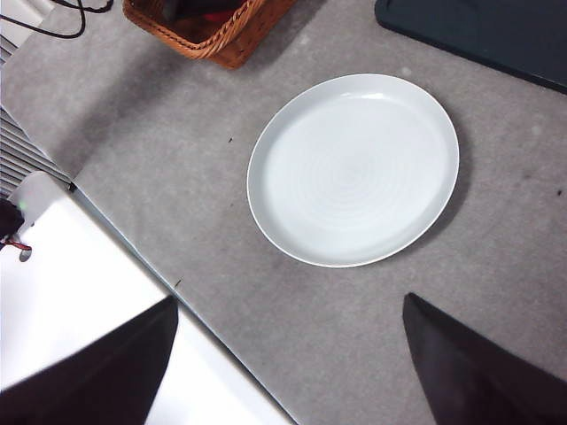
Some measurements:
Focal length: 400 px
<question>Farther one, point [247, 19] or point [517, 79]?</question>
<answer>point [247, 19]</answer>
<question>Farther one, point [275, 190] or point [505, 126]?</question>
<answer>point [275, 190]</answer>
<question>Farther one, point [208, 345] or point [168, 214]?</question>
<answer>point [168, 214]</answer>
